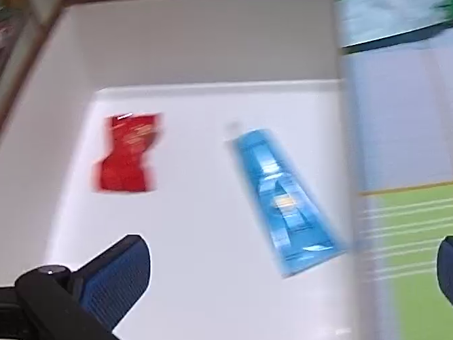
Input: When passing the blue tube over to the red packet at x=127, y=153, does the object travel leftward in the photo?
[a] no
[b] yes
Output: b
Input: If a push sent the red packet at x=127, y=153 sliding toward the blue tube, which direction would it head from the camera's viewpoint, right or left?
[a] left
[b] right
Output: b
